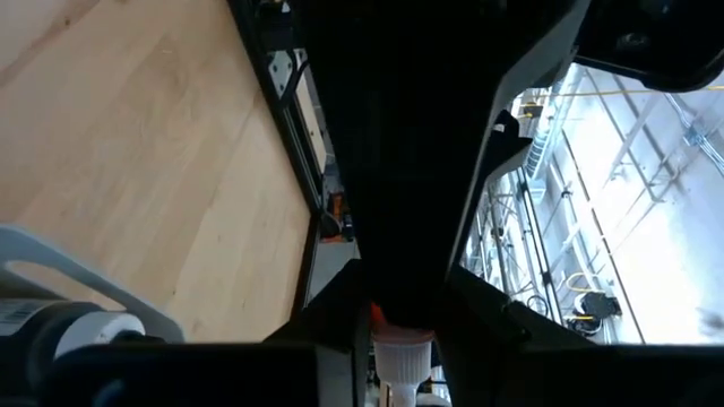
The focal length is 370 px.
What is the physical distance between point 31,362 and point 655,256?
369.5cm

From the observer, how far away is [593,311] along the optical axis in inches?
131.58

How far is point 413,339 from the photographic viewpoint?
3.56 inches

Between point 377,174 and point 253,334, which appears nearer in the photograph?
point 377,174

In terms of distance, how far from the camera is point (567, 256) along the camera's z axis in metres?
3.872

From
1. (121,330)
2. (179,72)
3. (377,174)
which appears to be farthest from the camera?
(179,72)

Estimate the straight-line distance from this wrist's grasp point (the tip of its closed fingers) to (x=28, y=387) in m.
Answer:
0.135

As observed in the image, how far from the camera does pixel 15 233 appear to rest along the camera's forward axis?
11.7cm

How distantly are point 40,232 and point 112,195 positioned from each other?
0.178ft

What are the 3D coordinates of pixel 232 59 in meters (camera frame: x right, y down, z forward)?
(-0.152, -0.168, 0.419)

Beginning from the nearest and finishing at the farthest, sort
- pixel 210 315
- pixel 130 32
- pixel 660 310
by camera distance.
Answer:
pixel 130 32
pixel 210 315
pixel 660 310

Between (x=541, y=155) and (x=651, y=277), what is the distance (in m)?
1.842

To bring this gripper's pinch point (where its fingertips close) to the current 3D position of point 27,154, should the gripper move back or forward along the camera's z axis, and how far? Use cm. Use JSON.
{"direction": "forward", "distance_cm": 8.8}

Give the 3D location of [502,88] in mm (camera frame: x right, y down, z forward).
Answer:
(21, -17, 54)

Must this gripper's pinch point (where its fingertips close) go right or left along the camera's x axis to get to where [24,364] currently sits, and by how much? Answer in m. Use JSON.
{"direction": "left", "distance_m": 0.128}

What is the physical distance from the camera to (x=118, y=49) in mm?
257

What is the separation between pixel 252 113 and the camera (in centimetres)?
47.2

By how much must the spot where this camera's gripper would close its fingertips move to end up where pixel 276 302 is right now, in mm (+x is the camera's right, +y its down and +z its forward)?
(-144, 129, 444)

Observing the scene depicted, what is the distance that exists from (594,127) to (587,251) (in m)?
1.272

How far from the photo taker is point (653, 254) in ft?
9.536

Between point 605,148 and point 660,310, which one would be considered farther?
point 605,148

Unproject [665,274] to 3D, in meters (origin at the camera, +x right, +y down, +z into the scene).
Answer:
(2.312, 0.531, 2.775)

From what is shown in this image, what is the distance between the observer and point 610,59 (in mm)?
128

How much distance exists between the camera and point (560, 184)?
4125 millimetres

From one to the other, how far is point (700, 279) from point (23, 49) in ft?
11.395

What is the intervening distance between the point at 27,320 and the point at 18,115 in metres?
0.125

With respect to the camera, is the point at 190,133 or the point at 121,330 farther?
the point at 190,133
